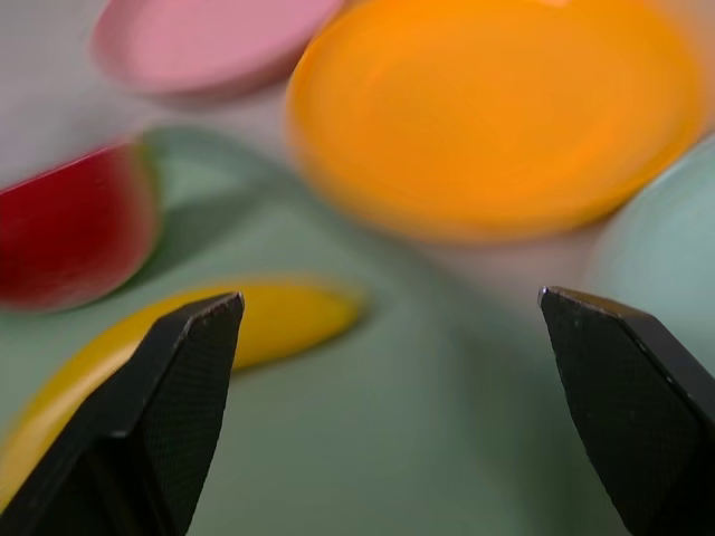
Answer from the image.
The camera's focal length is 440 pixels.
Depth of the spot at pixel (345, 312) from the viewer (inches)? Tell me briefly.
The depth of the spot at pixel (345, 312) is 6.6 inches.
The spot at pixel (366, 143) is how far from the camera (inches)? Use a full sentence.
From the lens, the spot at pixel (366, 143) is about 8.6 inches away.
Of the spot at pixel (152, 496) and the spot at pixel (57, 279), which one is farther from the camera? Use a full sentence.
Of the spot at pixel (57, 279) and the spot at pixel (152, 496), the more remote from the camera is the spot at pixel (57, 279).
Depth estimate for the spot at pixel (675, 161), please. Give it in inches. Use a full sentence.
The camera is separated from the spot at pixel (675, 161) by 6.5 inches.
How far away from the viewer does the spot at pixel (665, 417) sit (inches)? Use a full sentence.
The camera is separated from the spot at pixel (665, 417) by 2.5 inches.
